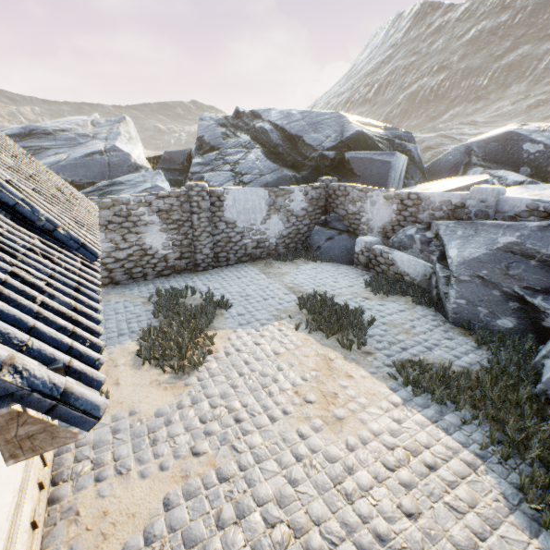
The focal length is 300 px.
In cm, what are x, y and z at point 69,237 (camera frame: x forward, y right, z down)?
(282, -200, -37)

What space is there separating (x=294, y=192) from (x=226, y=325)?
23.2 ft

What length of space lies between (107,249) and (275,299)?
5.71 meters

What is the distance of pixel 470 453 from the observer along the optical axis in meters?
4.38

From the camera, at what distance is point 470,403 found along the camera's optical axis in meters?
5.14

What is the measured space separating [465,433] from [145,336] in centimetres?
635

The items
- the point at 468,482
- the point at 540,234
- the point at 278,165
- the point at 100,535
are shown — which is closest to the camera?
the point at 100,535

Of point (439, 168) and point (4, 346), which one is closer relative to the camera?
point (4, 346)

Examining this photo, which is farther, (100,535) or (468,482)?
(468,482)

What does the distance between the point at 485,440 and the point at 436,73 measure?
295ft

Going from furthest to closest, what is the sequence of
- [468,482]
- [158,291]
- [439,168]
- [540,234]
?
[439,168]
[158,291]
[540,234]
[468,482]

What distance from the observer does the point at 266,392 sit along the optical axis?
5443 mm

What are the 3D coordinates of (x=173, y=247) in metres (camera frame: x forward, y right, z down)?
(10.55, -3.68, -1.02)

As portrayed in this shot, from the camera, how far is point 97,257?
299cm

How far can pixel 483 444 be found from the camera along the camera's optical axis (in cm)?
437

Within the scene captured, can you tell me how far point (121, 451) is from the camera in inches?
170

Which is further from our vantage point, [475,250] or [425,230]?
[425,230]

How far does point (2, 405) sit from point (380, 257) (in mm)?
10816

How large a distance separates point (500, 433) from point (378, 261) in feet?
22.2

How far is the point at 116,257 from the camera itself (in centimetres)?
970

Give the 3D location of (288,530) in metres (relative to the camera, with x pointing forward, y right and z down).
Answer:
(3.46, 0.15, 2.91)

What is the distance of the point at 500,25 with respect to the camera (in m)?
66.3

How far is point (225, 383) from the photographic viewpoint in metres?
5.65
